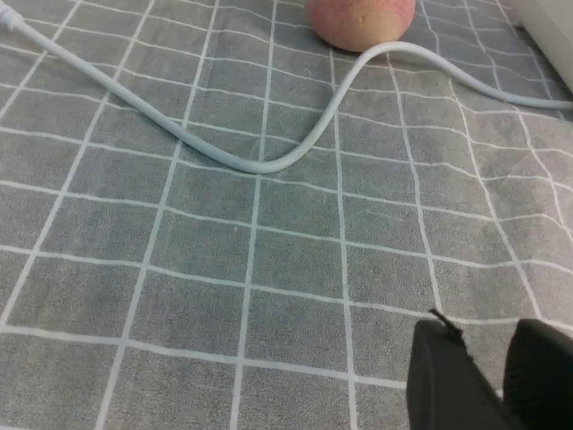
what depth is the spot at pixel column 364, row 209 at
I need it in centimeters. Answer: 30.9
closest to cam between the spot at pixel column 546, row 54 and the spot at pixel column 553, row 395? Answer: spot at pixel column 553, row 395
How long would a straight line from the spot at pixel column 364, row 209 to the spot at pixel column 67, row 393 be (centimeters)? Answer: 18.2
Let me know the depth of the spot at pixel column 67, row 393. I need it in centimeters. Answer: 19.9
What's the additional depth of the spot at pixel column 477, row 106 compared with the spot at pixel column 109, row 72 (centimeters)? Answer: 7.4
